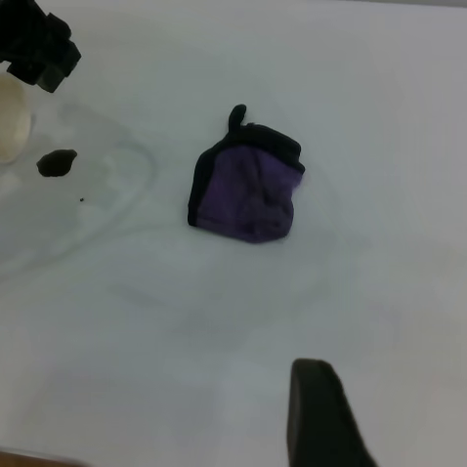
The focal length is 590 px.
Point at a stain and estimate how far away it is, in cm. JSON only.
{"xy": [55, 164], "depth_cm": 61.6}
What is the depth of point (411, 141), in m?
0.605
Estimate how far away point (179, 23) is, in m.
0.724
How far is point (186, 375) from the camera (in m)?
0.485
